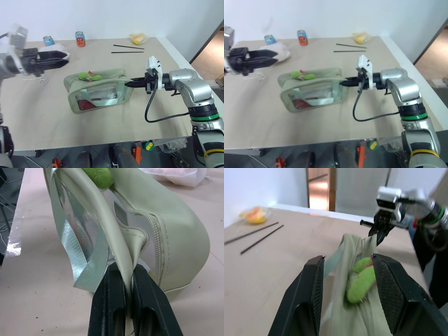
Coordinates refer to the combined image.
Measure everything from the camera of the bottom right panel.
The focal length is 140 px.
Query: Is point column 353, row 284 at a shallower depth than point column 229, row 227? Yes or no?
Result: Yes
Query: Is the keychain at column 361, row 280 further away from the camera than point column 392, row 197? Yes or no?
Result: No
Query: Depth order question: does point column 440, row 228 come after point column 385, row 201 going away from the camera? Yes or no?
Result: Yes
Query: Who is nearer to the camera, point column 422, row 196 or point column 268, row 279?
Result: Point column 422, row 196
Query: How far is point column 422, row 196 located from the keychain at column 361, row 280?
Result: 23.6 centimetres
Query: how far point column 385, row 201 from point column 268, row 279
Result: 34.1 centimetres
